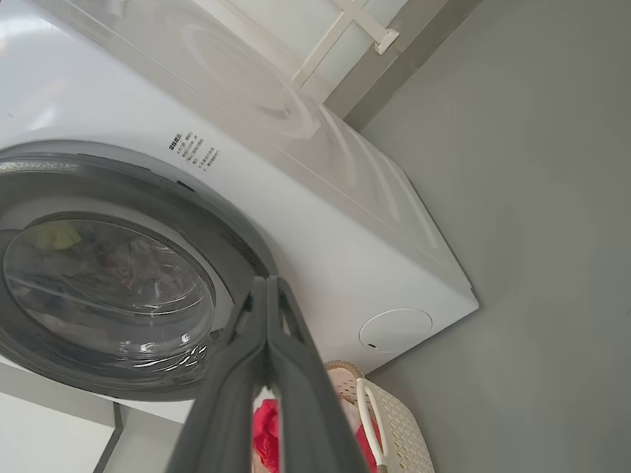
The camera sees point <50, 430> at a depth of 132.4 cm.
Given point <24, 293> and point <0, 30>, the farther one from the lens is point <24, 293>.
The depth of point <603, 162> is 53.1 cm.
